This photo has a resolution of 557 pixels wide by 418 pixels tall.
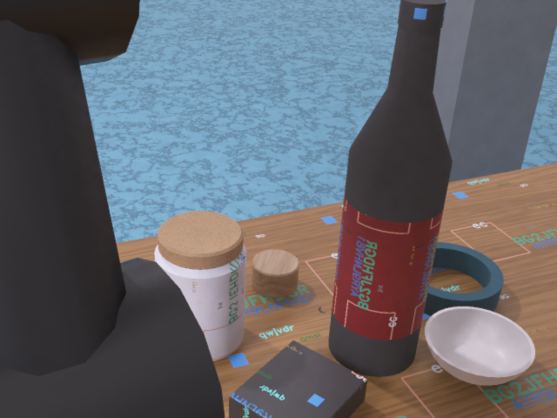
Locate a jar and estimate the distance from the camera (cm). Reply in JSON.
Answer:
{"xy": [208, 273], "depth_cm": 53.8}

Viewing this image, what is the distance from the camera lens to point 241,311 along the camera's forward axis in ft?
1.911

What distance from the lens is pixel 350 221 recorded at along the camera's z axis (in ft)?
1.750

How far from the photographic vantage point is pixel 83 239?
0.792ft

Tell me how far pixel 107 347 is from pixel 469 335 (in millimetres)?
444

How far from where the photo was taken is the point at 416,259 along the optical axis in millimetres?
530

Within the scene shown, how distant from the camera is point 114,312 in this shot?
0.256 m

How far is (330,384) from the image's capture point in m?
0.539

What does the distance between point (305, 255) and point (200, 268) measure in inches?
8.70

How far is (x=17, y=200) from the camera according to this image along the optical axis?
0.224 meters

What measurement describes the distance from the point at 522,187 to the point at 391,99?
0.469 metres

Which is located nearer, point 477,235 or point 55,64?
point 55,64

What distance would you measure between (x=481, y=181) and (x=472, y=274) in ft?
0.740

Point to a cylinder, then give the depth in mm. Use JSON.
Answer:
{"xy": [275, 273], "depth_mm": 657}

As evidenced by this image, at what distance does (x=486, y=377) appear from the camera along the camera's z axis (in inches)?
21.70

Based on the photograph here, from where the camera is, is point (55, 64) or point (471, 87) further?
point (471, 87)

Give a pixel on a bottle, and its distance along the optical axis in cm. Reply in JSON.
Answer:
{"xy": [392, 207], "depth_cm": 50.4}

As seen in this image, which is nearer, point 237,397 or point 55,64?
point 55,64

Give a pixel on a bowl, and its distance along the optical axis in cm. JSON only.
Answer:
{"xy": [479, 345], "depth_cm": 62.0}

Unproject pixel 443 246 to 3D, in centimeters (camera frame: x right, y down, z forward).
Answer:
(16.9, 3.8, 72.2)

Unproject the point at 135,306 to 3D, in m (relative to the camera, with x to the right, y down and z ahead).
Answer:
(-0.055, 0.037, 0.263)
